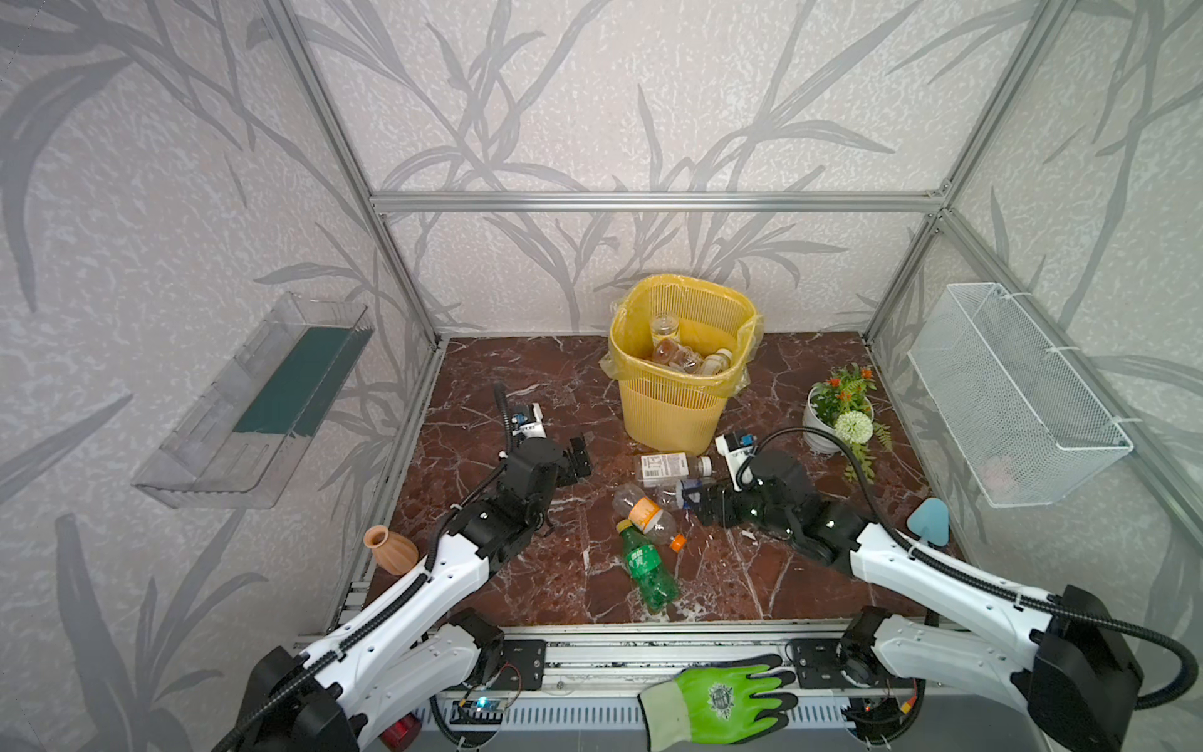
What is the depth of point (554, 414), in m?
1.078
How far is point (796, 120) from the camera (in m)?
0.862
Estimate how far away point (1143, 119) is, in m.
0.615
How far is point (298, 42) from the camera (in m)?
0.739
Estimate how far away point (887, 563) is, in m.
0.525
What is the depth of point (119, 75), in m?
0.514
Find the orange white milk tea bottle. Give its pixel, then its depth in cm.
(715, 364), 92.9 cm
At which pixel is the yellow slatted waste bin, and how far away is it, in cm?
(668, 408), 84.3 cm
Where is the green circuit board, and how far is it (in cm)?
(490, 708), 71.2 cm
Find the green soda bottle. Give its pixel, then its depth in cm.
(660, 592), 77.3 cm
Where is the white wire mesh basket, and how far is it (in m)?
(1017, 430), 0.789 m
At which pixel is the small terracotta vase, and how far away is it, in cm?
(389, 548), 76.8 cm
